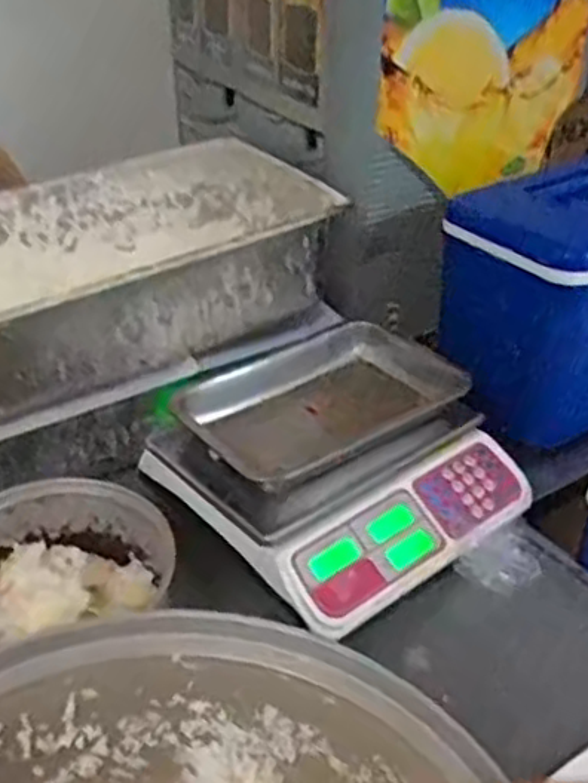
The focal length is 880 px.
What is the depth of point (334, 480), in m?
0.942
